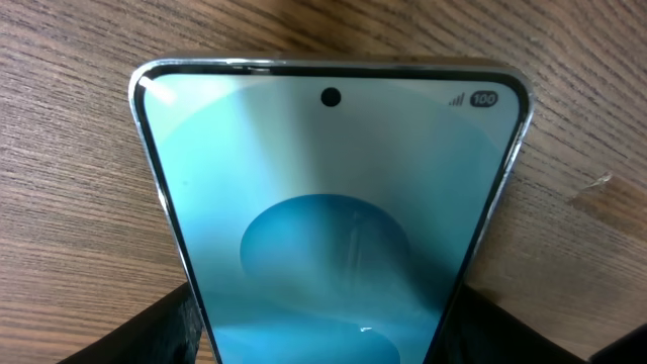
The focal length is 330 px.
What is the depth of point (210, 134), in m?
0.062
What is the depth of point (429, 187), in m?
0.067
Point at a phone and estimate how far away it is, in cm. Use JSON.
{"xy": [331, 161], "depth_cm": 6.5}
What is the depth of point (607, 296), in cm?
17.6
